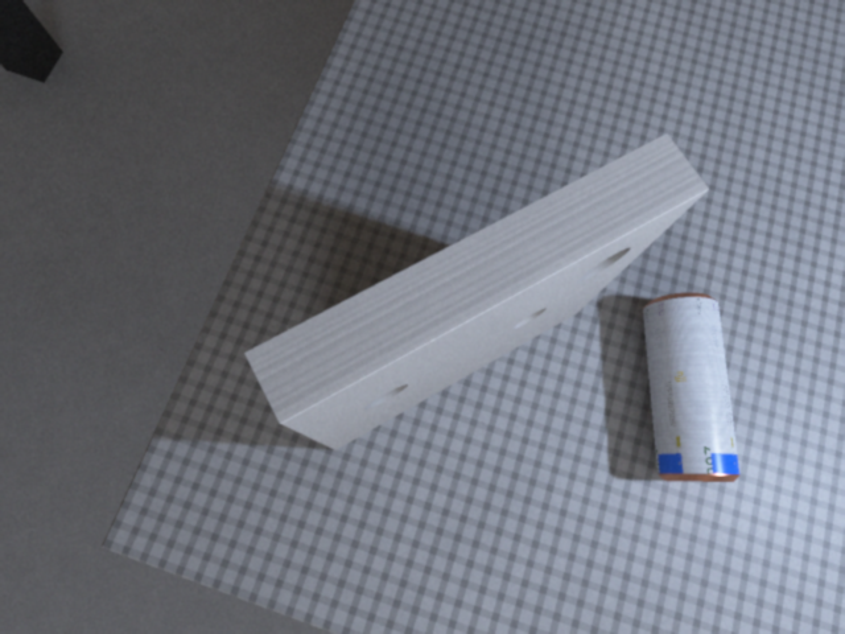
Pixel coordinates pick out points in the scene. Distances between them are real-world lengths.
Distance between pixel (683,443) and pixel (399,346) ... 257 mm
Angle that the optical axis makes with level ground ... 74°
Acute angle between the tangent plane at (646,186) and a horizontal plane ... 0°
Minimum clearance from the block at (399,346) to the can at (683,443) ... 46 mm
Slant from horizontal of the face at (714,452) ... 1°
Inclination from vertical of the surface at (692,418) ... 64°
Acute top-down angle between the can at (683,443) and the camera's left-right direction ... 89°
